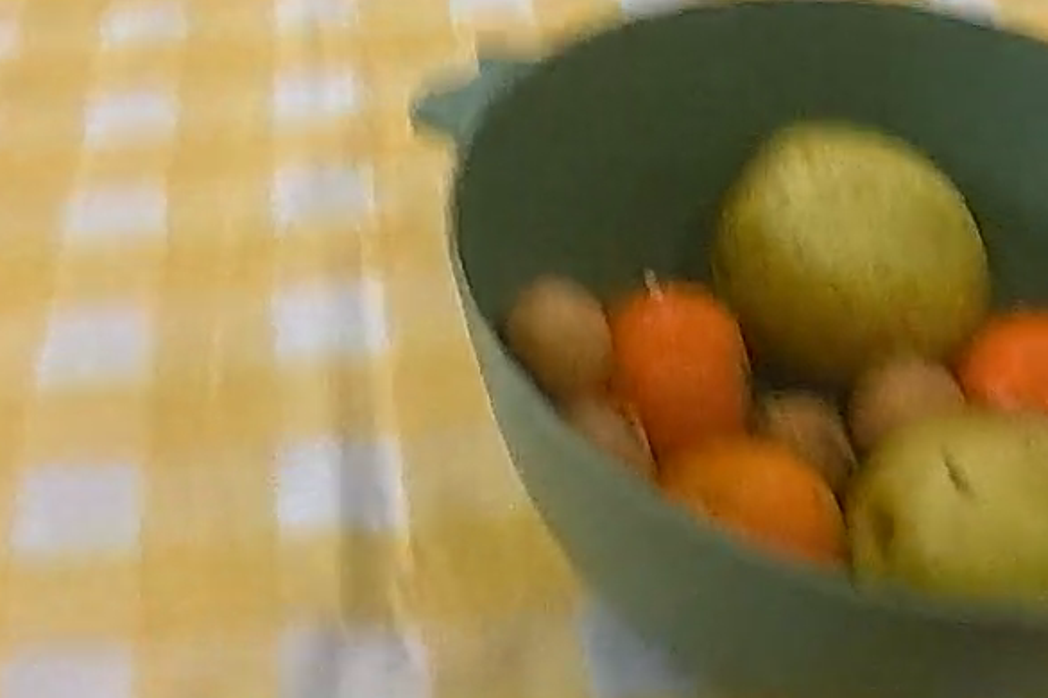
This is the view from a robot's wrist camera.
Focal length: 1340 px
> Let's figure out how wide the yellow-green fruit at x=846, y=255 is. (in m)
0.063
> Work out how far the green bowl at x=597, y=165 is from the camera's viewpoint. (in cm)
30.8
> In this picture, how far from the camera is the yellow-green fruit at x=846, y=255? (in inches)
11.9
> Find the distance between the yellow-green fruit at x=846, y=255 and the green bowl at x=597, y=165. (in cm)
6.1
